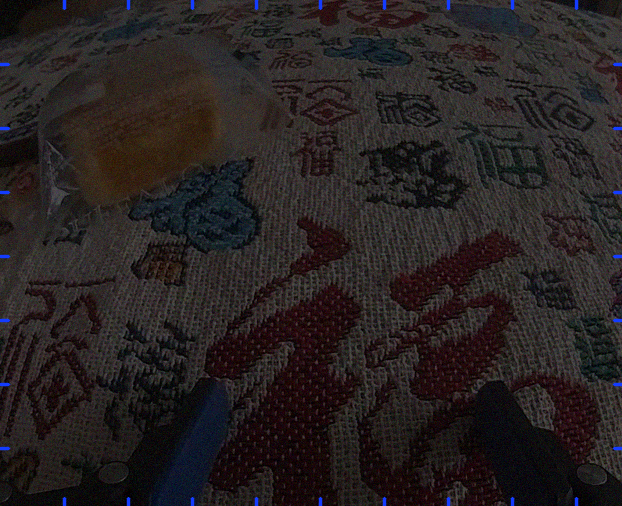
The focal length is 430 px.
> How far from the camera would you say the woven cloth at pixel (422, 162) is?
18.8 centimeters
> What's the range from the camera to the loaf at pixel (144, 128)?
15.9 centimeters
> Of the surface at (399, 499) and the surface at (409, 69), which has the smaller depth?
the surface at (399, 499)
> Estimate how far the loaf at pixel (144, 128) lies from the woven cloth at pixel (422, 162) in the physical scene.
12.2 centimeters
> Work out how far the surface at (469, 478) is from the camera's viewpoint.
10.0 centimeters
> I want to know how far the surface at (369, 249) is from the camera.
15.7 centimeters
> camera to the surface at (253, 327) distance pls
13.8 centimeters
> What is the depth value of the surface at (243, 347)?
13.4 centimeters
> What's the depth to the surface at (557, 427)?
10.5 centimeters
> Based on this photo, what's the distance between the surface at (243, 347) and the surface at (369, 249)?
5.8 centimeters
